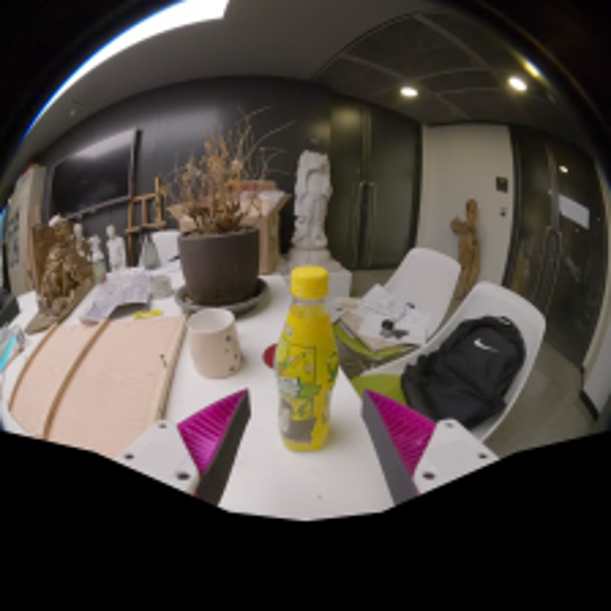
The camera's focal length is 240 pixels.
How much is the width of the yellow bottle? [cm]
6 centimeters.
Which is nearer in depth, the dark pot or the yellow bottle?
The yellow bottle.
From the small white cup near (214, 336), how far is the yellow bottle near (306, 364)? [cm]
20 centimeters.
